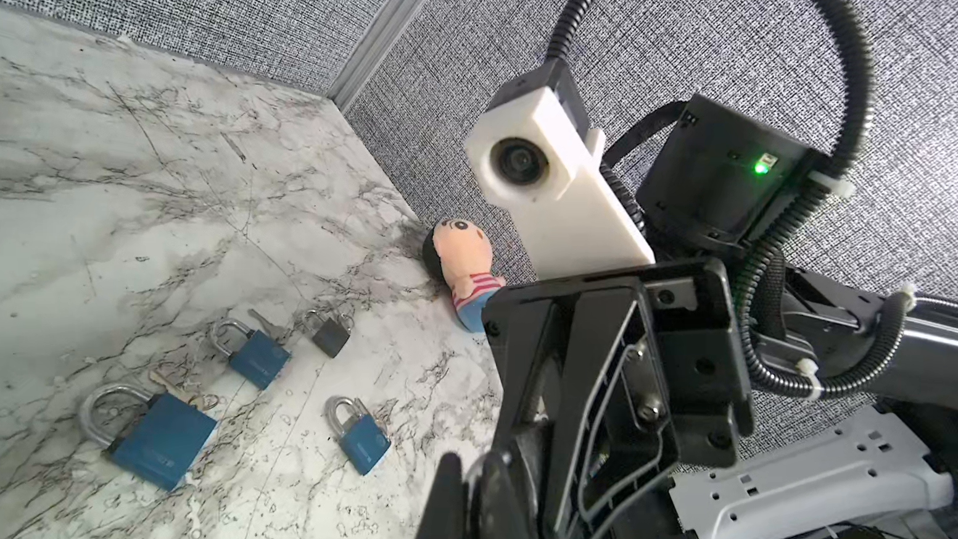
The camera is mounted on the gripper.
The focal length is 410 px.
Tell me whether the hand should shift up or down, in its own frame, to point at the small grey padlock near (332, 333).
Down
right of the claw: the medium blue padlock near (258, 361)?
No
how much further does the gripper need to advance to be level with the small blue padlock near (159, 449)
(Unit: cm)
11.2 centimetres
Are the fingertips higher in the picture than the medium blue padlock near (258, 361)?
No
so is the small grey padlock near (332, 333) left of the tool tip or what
Yes
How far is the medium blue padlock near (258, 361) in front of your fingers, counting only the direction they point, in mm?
198 millimetres
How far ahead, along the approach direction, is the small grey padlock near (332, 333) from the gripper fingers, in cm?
27.1 centimetres
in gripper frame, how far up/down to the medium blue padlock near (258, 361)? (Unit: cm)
Down 14.3 centimetres
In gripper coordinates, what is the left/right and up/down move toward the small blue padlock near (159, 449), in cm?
Left 18.5 centimetres, down 13.0 centimetres
